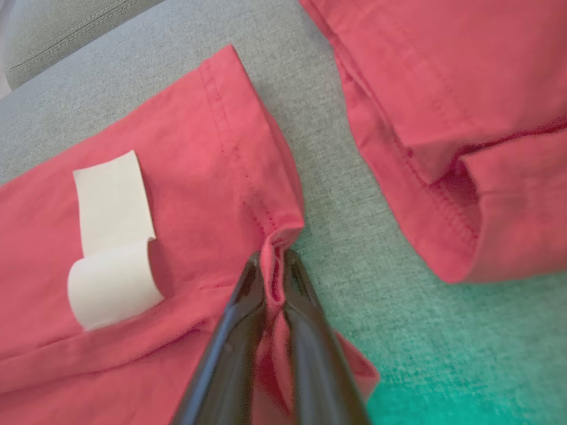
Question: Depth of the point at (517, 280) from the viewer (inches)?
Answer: About 3.2 inches

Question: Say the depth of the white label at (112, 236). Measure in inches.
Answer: About 3.9 inches

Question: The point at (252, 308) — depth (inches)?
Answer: About 3.0 inches

